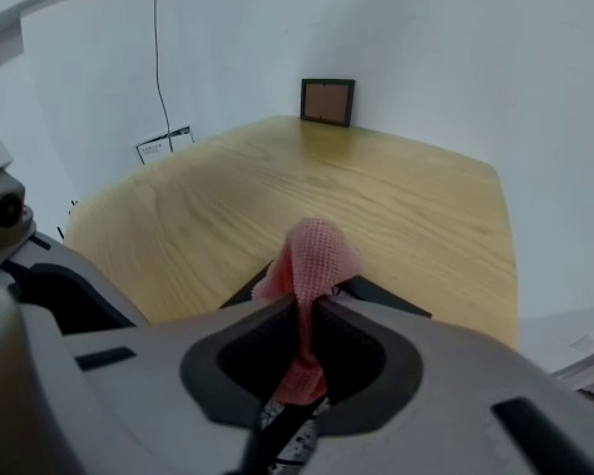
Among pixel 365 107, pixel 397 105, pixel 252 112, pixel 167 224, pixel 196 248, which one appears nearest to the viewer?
pixel 196 248

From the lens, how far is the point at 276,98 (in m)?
0.469

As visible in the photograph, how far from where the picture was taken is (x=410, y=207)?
0.631 feet

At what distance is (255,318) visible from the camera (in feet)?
0.271

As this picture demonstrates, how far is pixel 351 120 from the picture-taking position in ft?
1.261

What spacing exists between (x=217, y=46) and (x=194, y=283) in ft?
2.728

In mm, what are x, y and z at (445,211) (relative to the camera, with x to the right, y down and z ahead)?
(172, -24, 183)

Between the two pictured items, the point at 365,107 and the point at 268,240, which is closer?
the point at 268,240

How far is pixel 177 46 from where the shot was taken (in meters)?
0.529

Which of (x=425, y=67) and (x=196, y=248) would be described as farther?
(x=425, y=67)

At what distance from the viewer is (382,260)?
154 millimetres

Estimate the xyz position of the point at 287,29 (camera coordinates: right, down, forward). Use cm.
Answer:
(-3.1, -52.2, 30.6)

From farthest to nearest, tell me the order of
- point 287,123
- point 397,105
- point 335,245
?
point 287,123, point 397,105, point 335,245

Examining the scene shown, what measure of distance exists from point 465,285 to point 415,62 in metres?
0.379

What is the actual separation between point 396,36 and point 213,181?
0.424 meters

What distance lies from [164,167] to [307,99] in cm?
37.8

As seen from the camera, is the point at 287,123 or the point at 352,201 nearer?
the point at 352,201

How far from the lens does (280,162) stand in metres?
0.281

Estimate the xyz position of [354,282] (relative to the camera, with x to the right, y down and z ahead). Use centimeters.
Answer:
(4.0, 3.2, 13.1)

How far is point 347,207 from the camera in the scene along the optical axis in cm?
20.0

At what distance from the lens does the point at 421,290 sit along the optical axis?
132 mm

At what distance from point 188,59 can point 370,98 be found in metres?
0.916

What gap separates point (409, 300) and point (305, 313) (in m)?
0.081
